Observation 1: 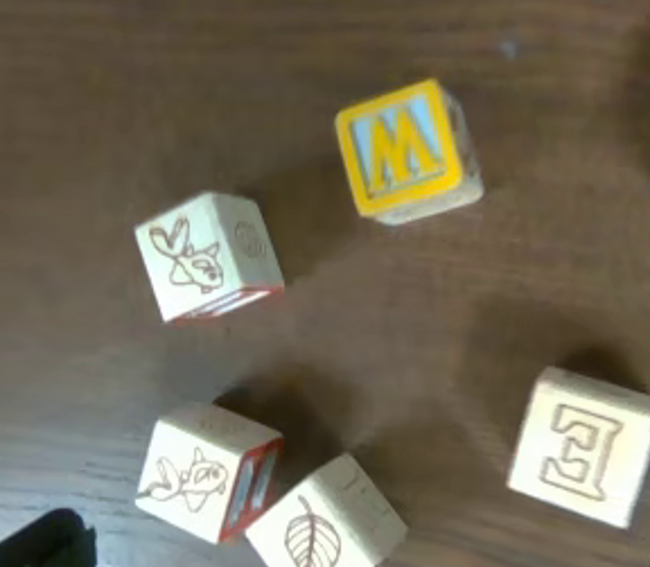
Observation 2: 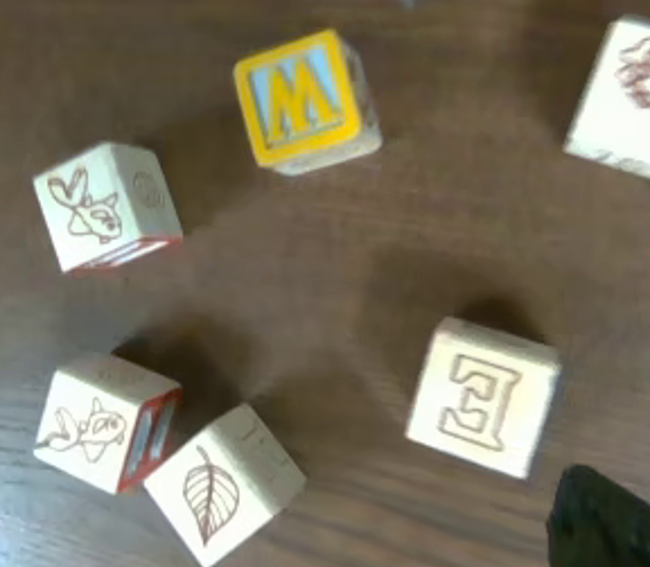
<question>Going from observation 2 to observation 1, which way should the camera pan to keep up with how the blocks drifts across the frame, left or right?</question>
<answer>right</answer>
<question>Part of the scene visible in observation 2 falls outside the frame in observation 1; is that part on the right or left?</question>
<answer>right</answer>
